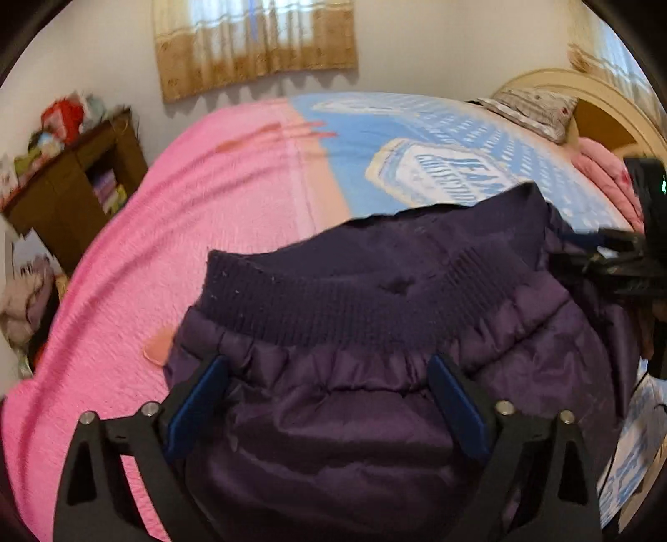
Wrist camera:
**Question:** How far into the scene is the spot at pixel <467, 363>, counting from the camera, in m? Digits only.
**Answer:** 0.124

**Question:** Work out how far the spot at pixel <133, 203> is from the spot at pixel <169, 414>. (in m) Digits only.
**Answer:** 0.432

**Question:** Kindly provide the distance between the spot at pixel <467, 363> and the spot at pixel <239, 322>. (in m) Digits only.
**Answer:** 0.128

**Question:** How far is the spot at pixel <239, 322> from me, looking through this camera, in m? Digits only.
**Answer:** 0.128

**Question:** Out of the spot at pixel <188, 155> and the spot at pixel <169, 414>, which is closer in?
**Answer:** spot at pixel <169, 414>

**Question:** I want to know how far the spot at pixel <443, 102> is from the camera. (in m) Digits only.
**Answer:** 0.897

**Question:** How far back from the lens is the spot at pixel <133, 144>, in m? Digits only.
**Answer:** 1.277

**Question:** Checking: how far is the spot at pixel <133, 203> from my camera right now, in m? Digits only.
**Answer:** 0.336

